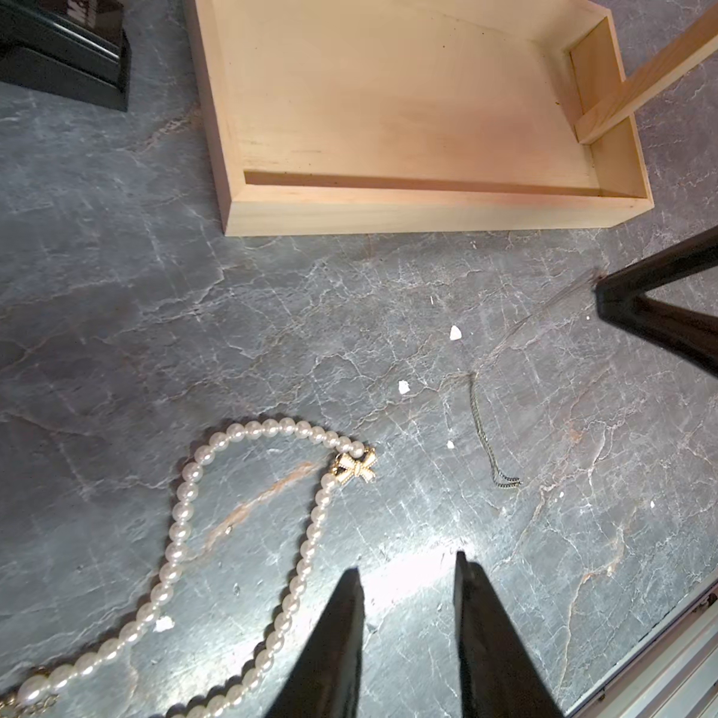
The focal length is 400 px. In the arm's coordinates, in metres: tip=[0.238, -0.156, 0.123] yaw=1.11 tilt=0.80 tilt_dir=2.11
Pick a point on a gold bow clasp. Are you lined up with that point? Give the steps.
Gold bow clasp: at (347, 467)
Where the gripper would land, going straight down: (299, 509)
Gap right in the image ~ 0.022 m
Gap up in the image ~ 0.018 m
Image right, in the arm's axes = (cos(yaw), sin(yaw)) = (cos(1.11), sin(1.11)) = (0.445, 0.896)
Image up, in the arm's axes = (-sin(yaw), cos(yaw)) = (-0.896, 0.445)
Move = gap right * image right + gap up * image up = 0.022 * (0.445, 0.896) + 0.018 * (-0.896, 0.445) = (-0.006, 0.028) m
Target = tip + move = (0.238, -0.156) + (-0.006, 0.028) = (0.232, -0.128) m
Length of the move = sqrt((-0.006)**2 + 0.028**2) = 0.029 m
Lined up (within 0.02 m)? 0.029 >= 0.02, so no
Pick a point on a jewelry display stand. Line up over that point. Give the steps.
Jewelry display stand: at (391, 115)
Where the gripper would land, going straight down: (299, 509)
Gap right in the image ~ 0.045 m
Gap up in the image ~ 0.211 m
Image right, in the arm's axes = (cos(yaw), sin(yaw)) = (cos(1.11), sin(1.11)) = (0.445, 0.896)
Image up, in the arm's axes = (-sin(yaw), cos(yaw)) = (-0.896, 0.445)
Move = gap right * image right + gap up * image up = 0.045 * (0.445, 0.896) + 0.211 * (-0.896, 0.445) = (-0.169, 0.134) m
Target = tip + move = (0.238, -0.156) + (-0.169, 0.134) = (0.069, -0.022) m
Length of the move = sqrt((-0.169)**2 + 0.134**2) = 0.216 m
Already lined up (within 0.02 m)? 0.216 >= 0.02, so no
